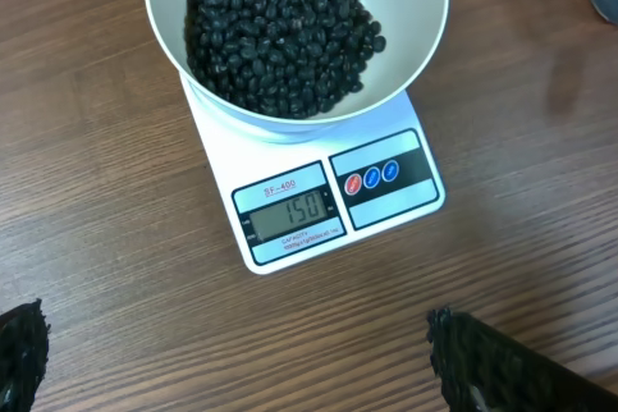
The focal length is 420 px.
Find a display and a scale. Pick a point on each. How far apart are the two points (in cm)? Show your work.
Display: pixel (278, 219), depth ≈ 28.8 cm
Scale: pixel (320, 188), depth ≈ 29.1 cm
Difference across the image ≈ 3.6 cm
Depth difference = 29.1 - 28.8 = 0.3 cm
Distance = √(difference across the image² + depth difference²) = √(3.6² + 0.3²) = 3.6 cm
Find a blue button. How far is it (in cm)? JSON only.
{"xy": [392, 168], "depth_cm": 29.5}
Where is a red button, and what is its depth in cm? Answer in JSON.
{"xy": [355, 181], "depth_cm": 29.3}
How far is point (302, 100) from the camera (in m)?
0.270
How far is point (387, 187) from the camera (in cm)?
29.4
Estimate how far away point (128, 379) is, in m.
0.285
